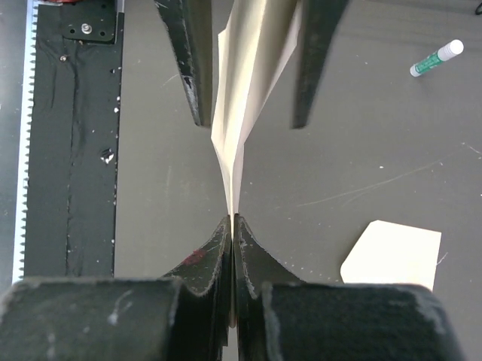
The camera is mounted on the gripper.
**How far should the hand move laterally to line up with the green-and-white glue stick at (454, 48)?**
right: 29.7 centimeters

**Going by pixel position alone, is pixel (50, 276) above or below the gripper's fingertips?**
below

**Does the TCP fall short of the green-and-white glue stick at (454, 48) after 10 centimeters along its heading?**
yes

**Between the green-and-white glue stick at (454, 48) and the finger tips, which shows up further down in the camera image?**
the finger tips

